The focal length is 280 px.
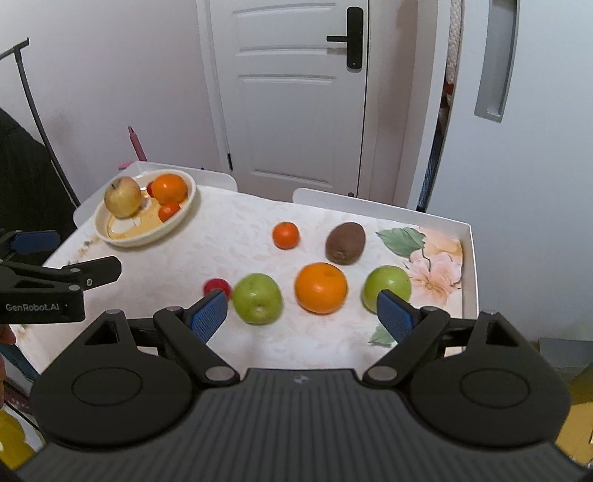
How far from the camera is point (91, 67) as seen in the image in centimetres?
62.2

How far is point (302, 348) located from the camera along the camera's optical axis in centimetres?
26.5

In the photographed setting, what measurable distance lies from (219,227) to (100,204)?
250 mm

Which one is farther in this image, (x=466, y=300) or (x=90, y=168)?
(x=90, y=168)

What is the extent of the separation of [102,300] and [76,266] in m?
0.230

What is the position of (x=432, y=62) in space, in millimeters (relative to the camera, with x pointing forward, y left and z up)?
(290, -179, 225)

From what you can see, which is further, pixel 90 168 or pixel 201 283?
pixel 90 168

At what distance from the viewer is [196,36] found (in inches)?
41.09

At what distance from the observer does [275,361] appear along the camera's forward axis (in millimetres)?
255

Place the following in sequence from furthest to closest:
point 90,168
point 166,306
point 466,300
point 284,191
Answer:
point 284,191, point 90,168, point 166,306, point 466,300

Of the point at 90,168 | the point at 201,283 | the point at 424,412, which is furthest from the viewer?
the point at 90,168

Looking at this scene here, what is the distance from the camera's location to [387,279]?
10.66 inches

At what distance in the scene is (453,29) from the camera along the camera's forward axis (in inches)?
9.51

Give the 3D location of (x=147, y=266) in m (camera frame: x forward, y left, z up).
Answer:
(0.349, 0.218, -0.052)

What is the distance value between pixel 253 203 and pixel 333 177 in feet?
3.328

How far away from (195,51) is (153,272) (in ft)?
4.057

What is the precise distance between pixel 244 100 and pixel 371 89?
0.633 m

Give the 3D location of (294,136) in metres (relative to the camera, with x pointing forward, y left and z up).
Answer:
(1.316, 0.028, 0.461)

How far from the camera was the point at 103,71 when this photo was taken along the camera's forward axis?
2.224 ft

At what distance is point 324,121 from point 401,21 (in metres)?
0.588

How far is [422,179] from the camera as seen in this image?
405 millimetres

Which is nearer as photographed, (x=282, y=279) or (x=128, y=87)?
(x=282, y=279)

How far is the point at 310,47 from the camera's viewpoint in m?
0.987
